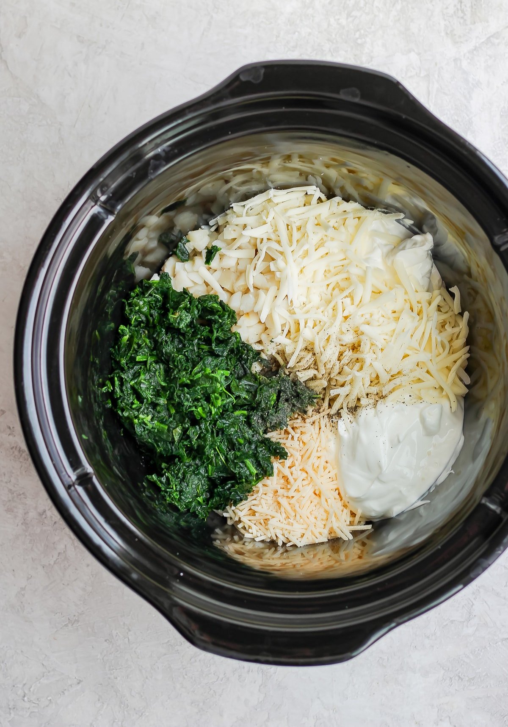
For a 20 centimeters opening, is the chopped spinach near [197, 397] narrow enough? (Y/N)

Y

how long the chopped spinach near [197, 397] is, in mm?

129 millimeters

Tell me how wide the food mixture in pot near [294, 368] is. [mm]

192 millimeters

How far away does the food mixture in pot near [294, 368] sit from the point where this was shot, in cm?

40.8 centimeters

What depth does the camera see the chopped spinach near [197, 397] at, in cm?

39.7 centimeters

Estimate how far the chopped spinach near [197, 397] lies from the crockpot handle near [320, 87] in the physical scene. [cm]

16.6 centimeters

